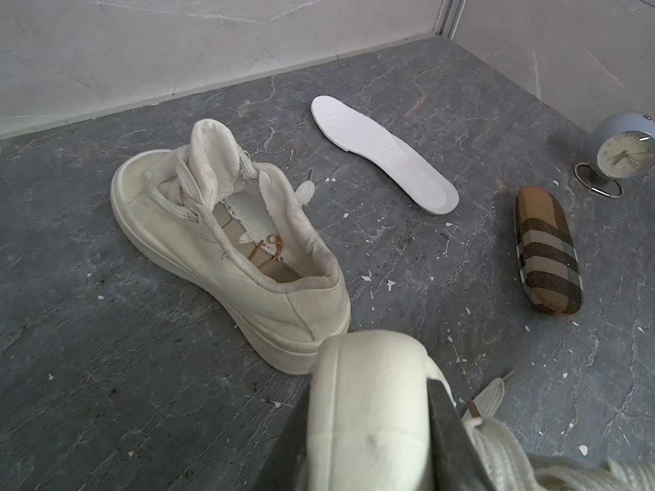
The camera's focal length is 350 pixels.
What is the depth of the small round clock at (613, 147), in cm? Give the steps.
Real size ≈ 8.8 cm
Opposite edges: (596, 128), (639, 176)
Size in the image = √((639 − 596)² + (176 − 128)²) = 64 px
Distance from the camera = focal length × real size / size in the image = 350 × 8.8 / 64 = 48.1 cm
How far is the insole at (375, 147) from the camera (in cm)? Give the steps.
Real size ≈ 23.2 cm
Opposite edges: (312, 101), (455, 205)
Size in the image = √((455 − 312)² + (205 − 101)²) = 177 px
Distance from the camera = focal length × real size / size in the image = 350 × 23.2 / 177 = 45.9 cm
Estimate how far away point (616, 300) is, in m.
0.390
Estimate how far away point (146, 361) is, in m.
0.258
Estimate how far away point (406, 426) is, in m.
0.073
